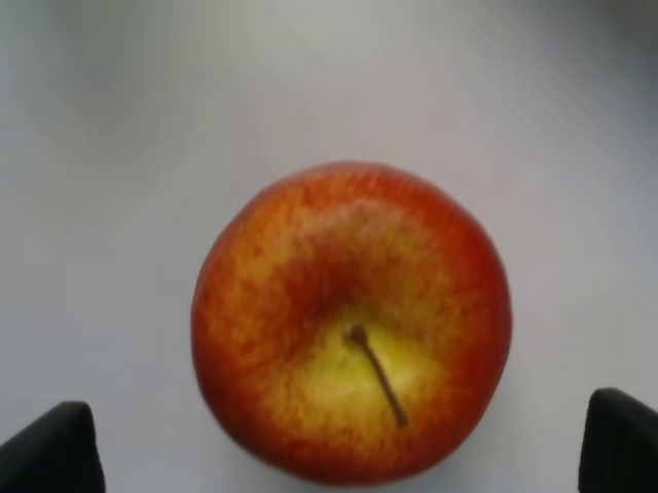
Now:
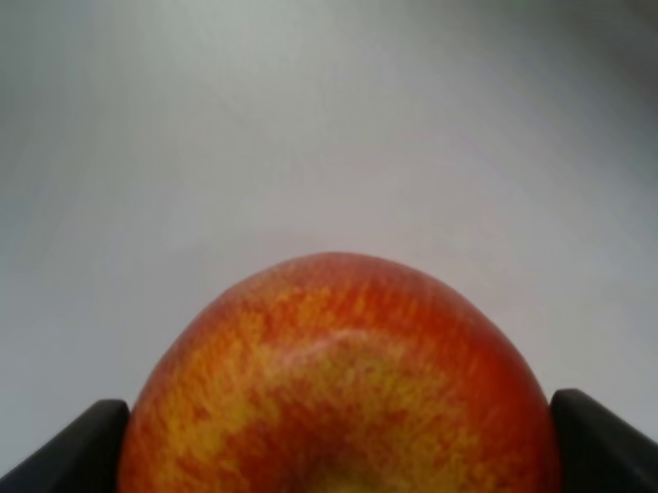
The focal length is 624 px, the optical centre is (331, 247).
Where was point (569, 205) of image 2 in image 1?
[538, 141]
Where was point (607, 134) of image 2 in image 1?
[570, 84]
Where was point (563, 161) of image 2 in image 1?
[535, 105]
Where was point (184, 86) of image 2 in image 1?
[240, 32]
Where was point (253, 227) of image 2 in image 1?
[288, 148]
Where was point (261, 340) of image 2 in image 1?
[302, 203]
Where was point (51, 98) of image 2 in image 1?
[136, 36]
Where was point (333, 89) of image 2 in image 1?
[357, 39]
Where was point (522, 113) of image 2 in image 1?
[505, 65]
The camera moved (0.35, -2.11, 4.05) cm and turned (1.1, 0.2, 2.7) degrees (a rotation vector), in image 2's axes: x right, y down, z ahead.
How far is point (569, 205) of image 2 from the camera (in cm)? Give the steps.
Same point in image 1: (538, 141)
Lens distortion: small
Without the rotation = (538, 141) rotated by (-1.1, -0.2, -2.7) degrees = (530, 144)
Disparity in y = 144 − 205 = -61 px
Pixels from centre = 144 − 247 = -103 px
Depth = (focal length × move down − pixels from centre × move ahead) / disparity = (624 × (-2.11) − (-103) × 4.05) / (-61) = (-1316.64 − (-417.15)) / (-61) = -899.49 / (-61) = 14.7 cm
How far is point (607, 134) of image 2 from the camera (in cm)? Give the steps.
Same point in image 1: (570, 84)
Lens distortion: small
Without the rotation = (570, 84) rotated by (-1.1, -0.2, -2.7) degrees = (559, 86)
Disparity in x = 559 − 607 = -48 px
Pixels from centre = 559 − 331 = 228 px
Depth = (focal length × move right − pixels from centre × move ahead) / disparity = (624 × 0.35 − 228 × 4.05) / (-48) = (218.4 − 923.4) / (-48) = -705 / (-48) = 14.7 cm
